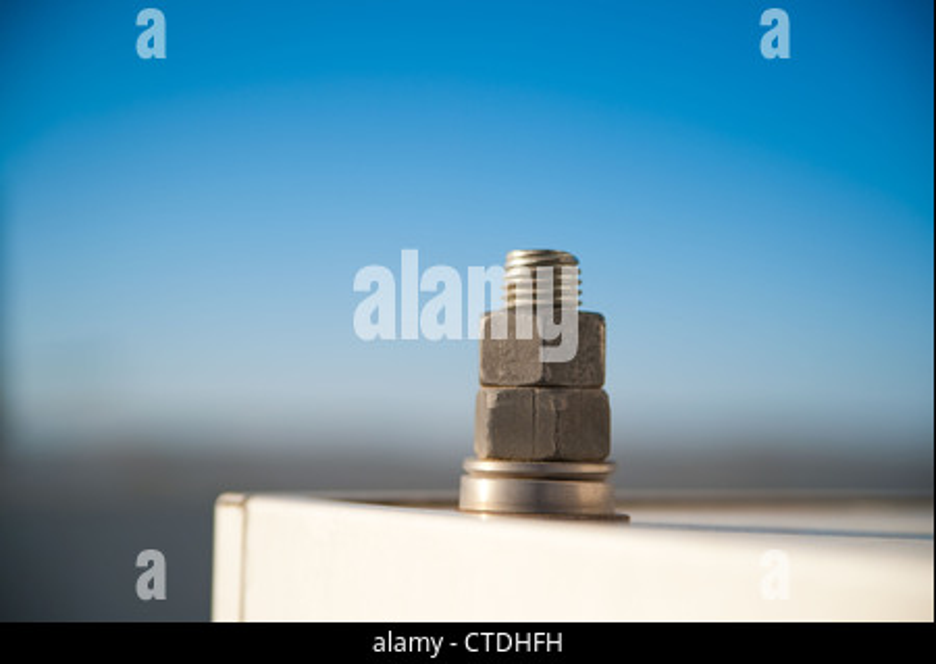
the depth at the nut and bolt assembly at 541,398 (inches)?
11.8
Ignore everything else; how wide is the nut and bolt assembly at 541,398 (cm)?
2.6
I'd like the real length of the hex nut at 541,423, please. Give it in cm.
2.7
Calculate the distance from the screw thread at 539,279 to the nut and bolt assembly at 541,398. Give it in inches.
1.0
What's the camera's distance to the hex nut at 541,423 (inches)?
11.7
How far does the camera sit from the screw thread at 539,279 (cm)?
30.4
